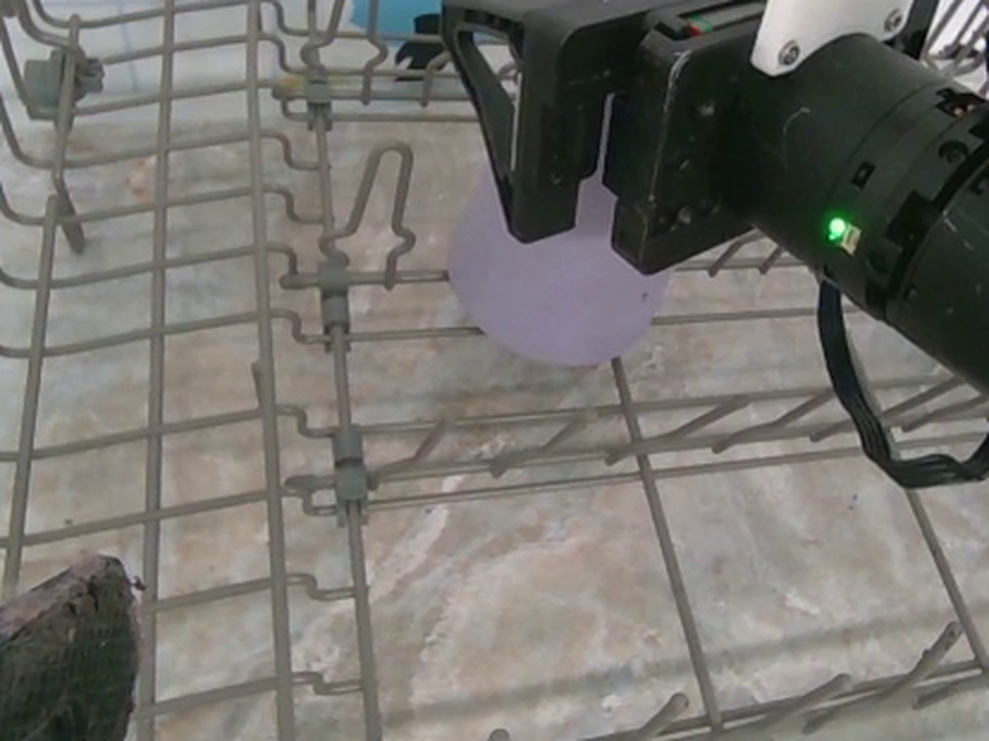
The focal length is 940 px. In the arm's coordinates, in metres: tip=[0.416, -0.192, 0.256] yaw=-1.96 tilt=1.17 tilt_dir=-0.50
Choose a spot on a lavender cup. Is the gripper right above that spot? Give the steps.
Lavender cup: pixel (557, 280)
Where the gripper would land: below the picture
Gap right in the picture ≈ 0.030 m
Gap up in the picture ≈ 0.169 m
Picture right, in the arm's axes = (cos(yaw), sin(yaw)) = (cos(-1.96), sin(-1.96)) = (-0.379, -0.925)
Picture up, in the arm's axes = (-sin(yaw), cos(yaw)) = (0.925, -0.379)
Move = gap right × picture right + gap up × picture up = 0.030 × (-0.379, -0.925) + 0.169 × (0.925, -0.379) = (0.145, -0.092) m
Target = tip + move = (0.416, -0.192) + (0.145, -0.092) = (0.561, -0.284) m
Length of the move = √(0.145² + (-0.092)²) = 0.172 m
Lined up (within 0.02 m)? 0.172 ≥ 0.02, so no
